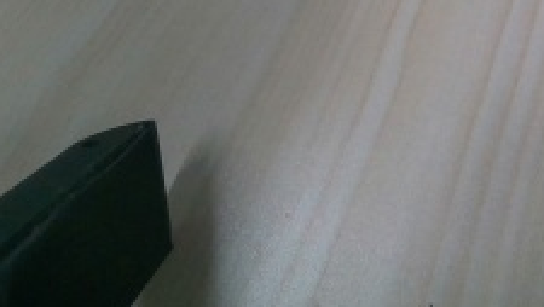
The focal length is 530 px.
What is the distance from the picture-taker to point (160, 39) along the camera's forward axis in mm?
121

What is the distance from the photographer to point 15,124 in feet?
0.39

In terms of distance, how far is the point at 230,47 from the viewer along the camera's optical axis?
0.12 m

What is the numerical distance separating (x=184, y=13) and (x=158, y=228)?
5.7 centimetres

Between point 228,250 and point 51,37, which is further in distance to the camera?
point 51,37

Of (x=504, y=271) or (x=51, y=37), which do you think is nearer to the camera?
(x=504, y=271)

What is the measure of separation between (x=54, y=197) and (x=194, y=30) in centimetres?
6.4

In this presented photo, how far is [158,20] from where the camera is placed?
0.12 m

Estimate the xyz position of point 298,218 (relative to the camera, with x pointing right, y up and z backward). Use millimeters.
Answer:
(5, -12, -101)

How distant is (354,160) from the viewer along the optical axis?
10.4cm

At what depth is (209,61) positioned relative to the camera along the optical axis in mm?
117

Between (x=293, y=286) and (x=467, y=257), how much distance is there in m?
0.03

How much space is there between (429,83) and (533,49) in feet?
0.08

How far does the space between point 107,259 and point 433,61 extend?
7.4cm

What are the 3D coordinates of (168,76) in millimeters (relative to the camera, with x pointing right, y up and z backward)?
(-22, 17, -117)

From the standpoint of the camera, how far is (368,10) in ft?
0.38

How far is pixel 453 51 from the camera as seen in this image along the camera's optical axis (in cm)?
10.9

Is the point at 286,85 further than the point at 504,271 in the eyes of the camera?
Yes

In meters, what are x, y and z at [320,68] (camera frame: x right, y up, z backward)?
(0.011, 0.018, -0.113)

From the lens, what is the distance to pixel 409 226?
0.10m
